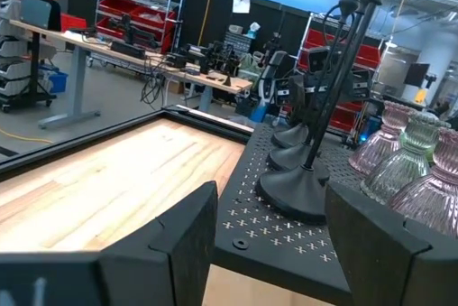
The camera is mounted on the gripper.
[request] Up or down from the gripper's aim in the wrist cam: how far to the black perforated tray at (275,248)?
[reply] Down 2.4 inches.
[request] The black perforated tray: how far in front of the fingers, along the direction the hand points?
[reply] Around 1.8 inches.
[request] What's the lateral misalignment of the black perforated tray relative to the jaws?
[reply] Right 0.3 inches.
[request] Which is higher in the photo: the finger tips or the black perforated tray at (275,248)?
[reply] The finger tips.
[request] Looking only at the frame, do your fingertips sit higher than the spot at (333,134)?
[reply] No.
